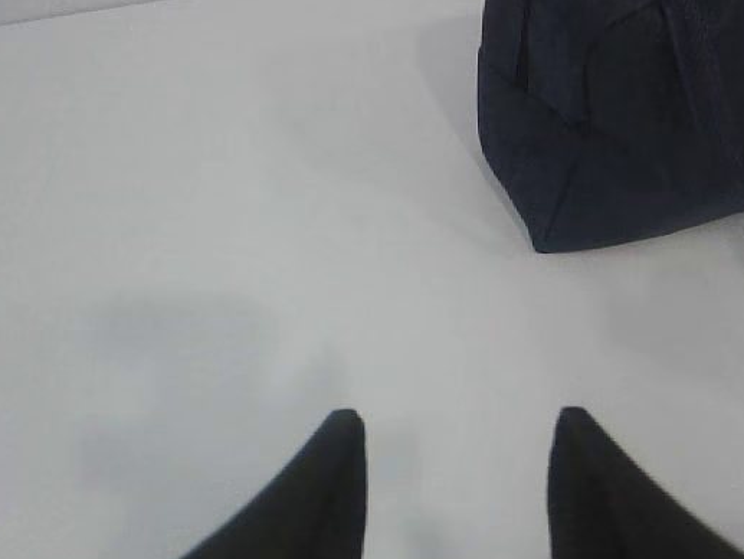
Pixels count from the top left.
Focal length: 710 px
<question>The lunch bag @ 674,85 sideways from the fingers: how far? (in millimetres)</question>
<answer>right by 102</answer>
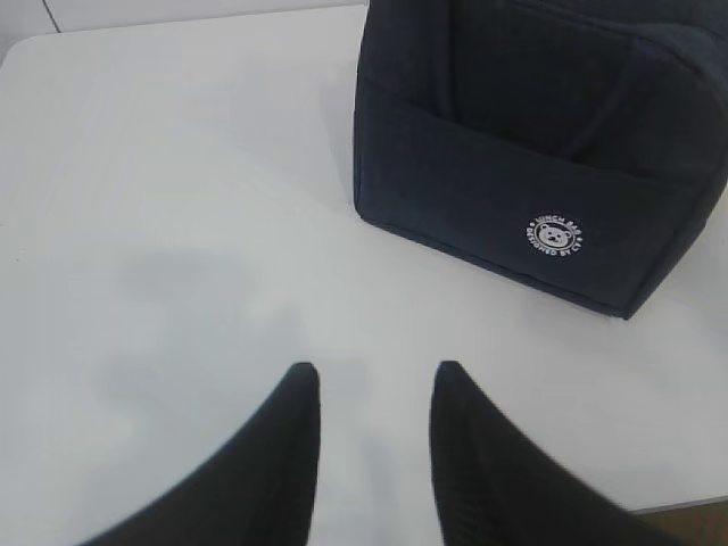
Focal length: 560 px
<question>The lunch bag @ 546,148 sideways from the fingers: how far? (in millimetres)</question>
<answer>right by 93</answer>
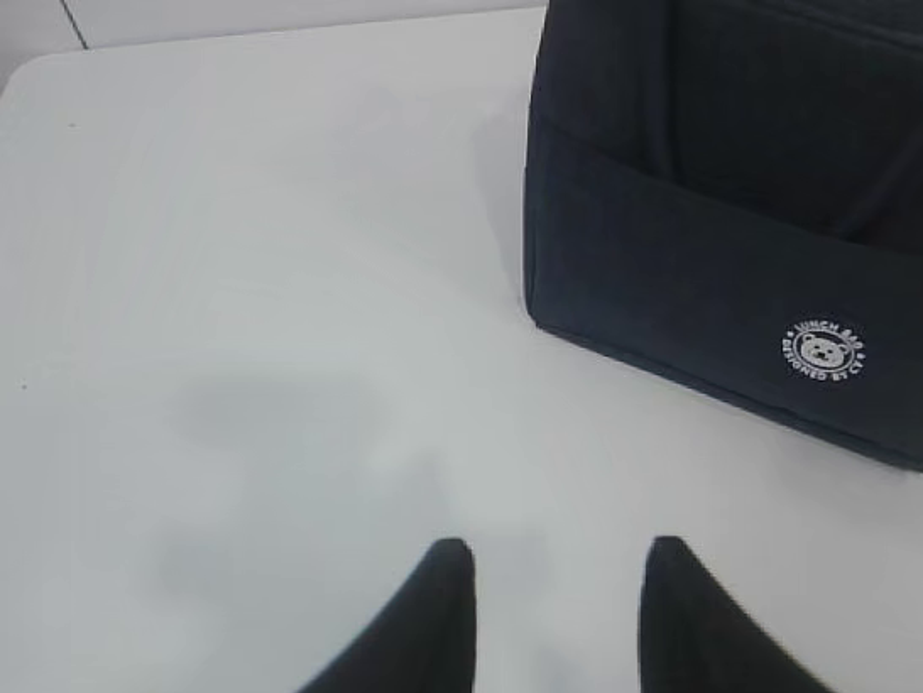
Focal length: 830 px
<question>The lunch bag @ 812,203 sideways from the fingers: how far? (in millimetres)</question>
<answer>right by 91</answer>
